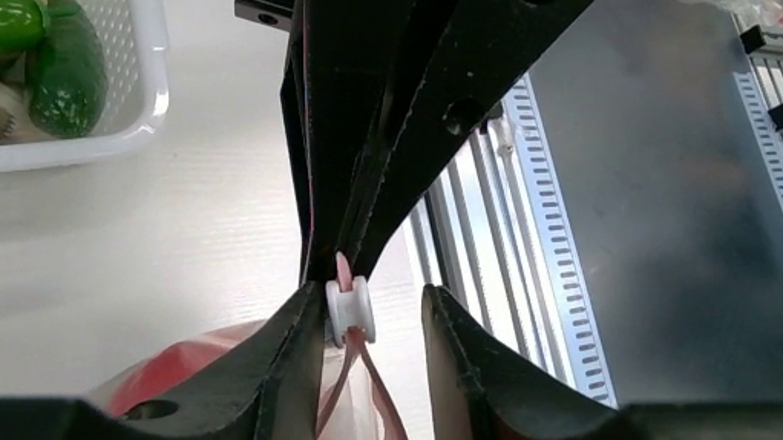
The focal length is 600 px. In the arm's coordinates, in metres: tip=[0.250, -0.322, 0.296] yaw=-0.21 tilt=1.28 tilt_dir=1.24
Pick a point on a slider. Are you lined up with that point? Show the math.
Slider: at (351, 310)
Where the gripper would land if lowered vertically: (214, 403)
Error right in the picture ≈ -0.010 m (measured in the arm's xy plane; from this camera angle, the point appears right of the landing spot)
Error up in the picture ≈ -0.005 m (measured in the arm's xy plane; from this camera angle, the point appears above the landing spot)
Picture right, in the arm's axes = (cos(yaw), sin(yaw)) = (cos(-0.21), sin(-0.21)) = (0.978, -0.208)
Picture up, in the arm's axes = (-sin(yaw), cos(yaw)) = (0.208, 0.978)
Move = error right × picture right + error up × picture up = -0.010 × (0.978, -0.208) + (-0.005) × (0.208, 0.978) = (-0.011, -0.003) m
Target = tip + move = (0.250, -0.322) + (-0.011, -0.003) = (0.239, -0.325) m
Length of the move = √((-0.011)² + (-0.003)²) = 0.011 m
Lined up (within 0.02 m)? 0.011 < 0.02, so yes
